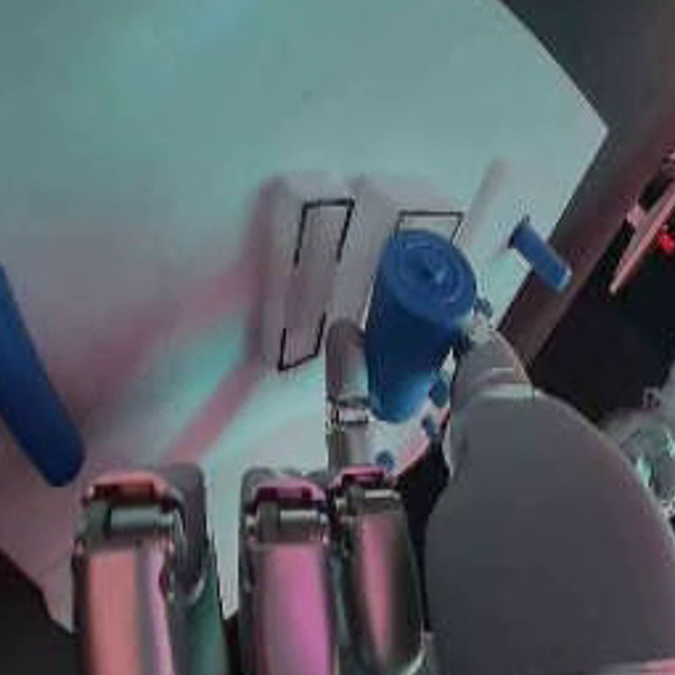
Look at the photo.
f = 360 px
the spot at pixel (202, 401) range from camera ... 0.135m
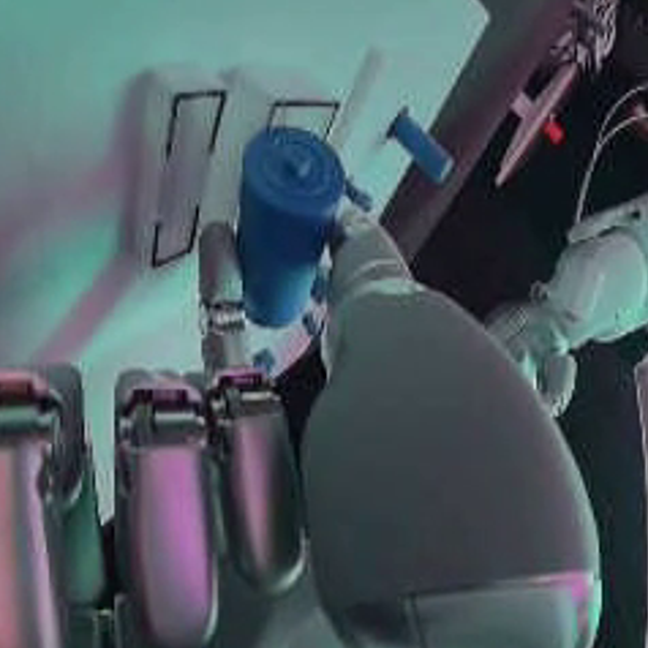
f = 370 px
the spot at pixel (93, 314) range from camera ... 0.129m
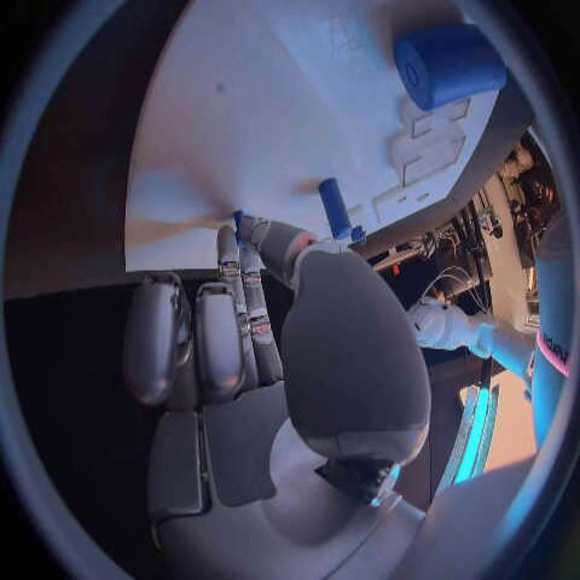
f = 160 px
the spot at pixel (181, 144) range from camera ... 0.064m
